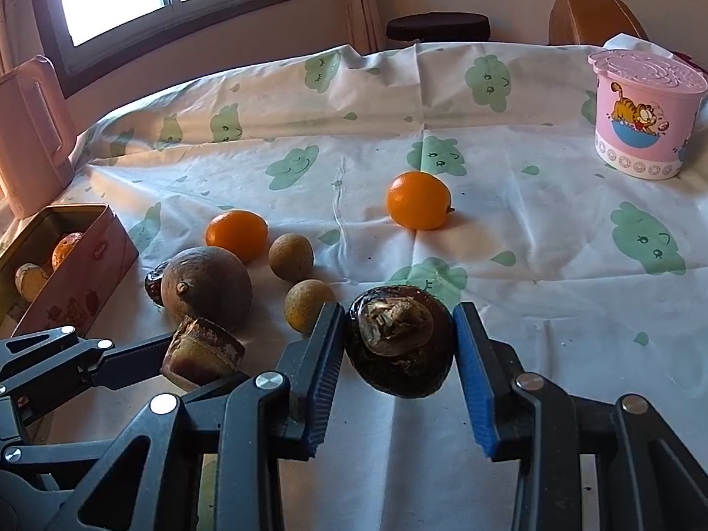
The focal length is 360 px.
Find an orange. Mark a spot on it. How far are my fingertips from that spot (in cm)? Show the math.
Where the fingertips would meet: pixel (398, 317), depth ≈ 12.9 cm
Orange: pixel (416, 199), depth ≈ 20.8 cm
Forward = object depth - fingertip depth = 20.8 - 12.9 = 7.9 cm
Right of the fingertips ≈ 1.1 cm
Down from the fingertips ≈ -4.8 cm
Total distance = √(forward² + right² + down²) = √(7.9² + 1.1² + (-4.8)²) = 9.3 cm
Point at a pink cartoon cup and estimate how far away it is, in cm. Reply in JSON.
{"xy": [648, 95], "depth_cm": 19.6}
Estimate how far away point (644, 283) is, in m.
0.164
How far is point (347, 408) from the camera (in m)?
0.136
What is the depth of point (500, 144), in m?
0.292
